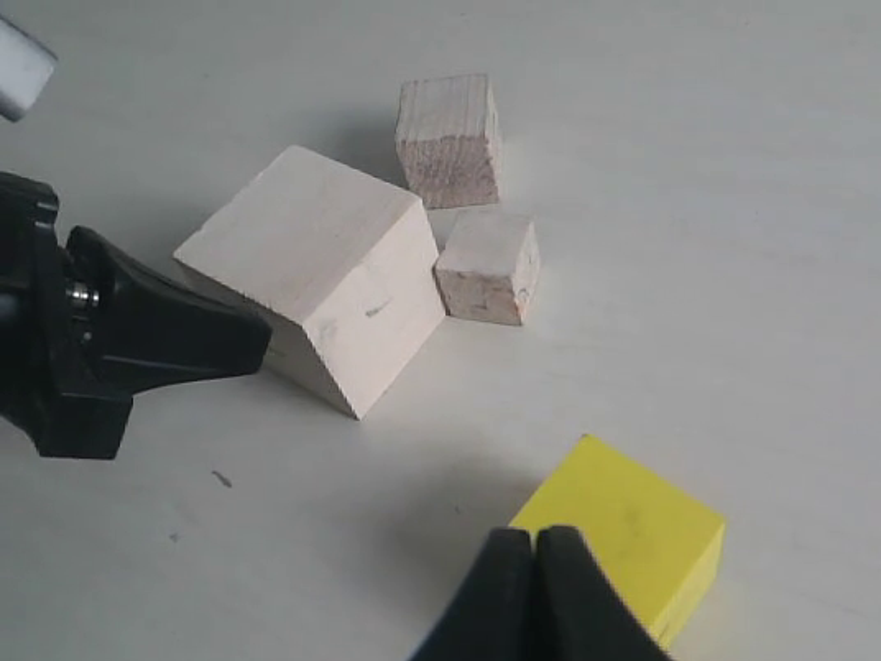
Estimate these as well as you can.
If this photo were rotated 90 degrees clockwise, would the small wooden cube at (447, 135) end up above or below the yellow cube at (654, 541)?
Above
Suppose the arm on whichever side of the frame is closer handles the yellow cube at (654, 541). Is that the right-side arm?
Yes
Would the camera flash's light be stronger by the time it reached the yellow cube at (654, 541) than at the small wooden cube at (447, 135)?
Yes
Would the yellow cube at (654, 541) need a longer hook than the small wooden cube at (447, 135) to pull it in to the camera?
No
